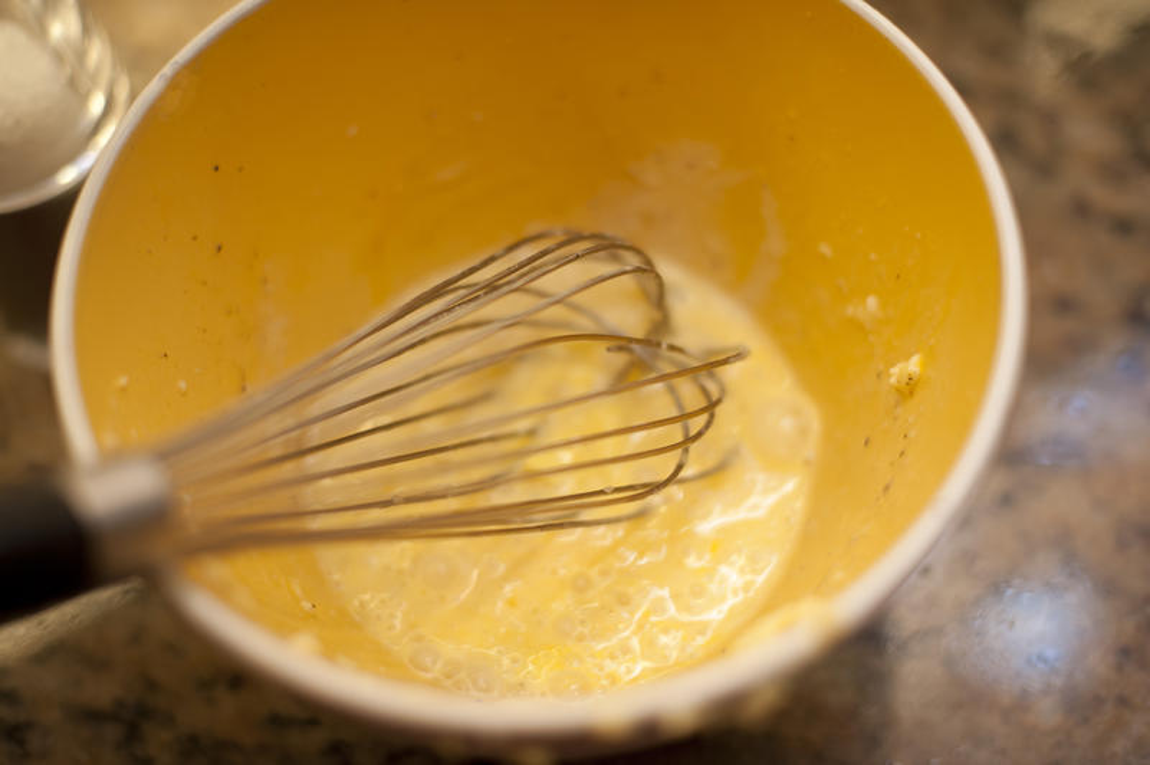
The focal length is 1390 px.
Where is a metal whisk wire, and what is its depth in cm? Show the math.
Pixel: (456, 413)
Opposite edges: (180, 499), (736, 348)
Span in the image = sqrt((736 - 180)^2 + (499 - 348)^2) = 576 px
True span: about 12.5 cm
Depth = focal length * true span / span in the image = 1390 * 12.5 / 576 = 30.2 cm
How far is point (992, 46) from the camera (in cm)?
34.7
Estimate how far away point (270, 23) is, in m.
0.268
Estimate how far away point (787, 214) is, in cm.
30.6
